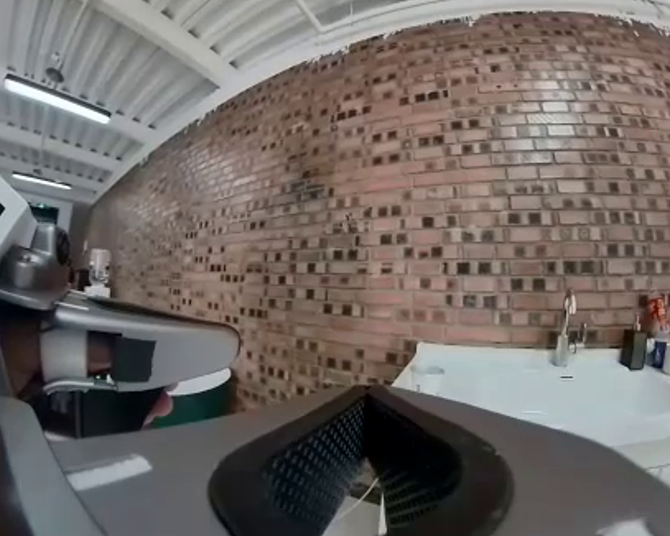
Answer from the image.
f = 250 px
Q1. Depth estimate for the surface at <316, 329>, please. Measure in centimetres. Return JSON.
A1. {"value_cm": 113.2}

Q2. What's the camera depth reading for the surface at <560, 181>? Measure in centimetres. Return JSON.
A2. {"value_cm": 66.7}

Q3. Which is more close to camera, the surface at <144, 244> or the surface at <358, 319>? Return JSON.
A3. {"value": "surface at <358, 319>"}

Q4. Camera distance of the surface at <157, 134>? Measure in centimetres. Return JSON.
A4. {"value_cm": 256.2}

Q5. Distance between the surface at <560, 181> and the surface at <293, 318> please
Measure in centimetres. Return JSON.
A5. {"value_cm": 129.3}

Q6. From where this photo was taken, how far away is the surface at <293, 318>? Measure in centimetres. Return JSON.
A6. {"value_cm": 120.3}

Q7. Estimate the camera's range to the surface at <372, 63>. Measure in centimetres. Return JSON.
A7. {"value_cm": 112.4}

